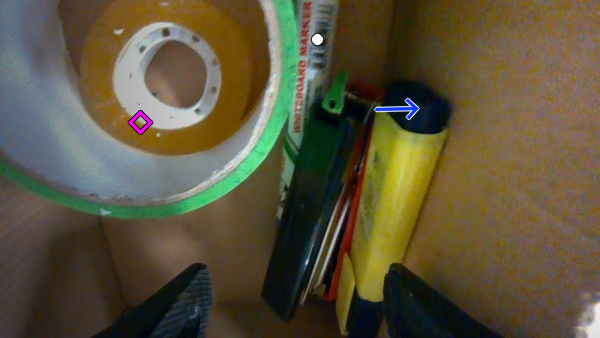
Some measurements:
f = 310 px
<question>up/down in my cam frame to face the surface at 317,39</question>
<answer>Up.</answer>
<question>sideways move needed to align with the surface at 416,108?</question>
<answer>Right 3.2cm.</answer>
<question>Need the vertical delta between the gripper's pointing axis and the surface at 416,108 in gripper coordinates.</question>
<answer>Up 5.1cm.</answer>
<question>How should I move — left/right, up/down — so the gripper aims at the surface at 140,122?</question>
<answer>Left 5.7cm, up 3.9cm.</answer>
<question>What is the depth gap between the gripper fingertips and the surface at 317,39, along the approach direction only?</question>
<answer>4.2cm.</answer>
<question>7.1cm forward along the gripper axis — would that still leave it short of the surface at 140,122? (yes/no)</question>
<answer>No.</answer>
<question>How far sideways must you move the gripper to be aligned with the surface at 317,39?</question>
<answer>Right 0.7cm.</answer>
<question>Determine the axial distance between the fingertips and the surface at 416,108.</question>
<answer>0.9cm.</answer>
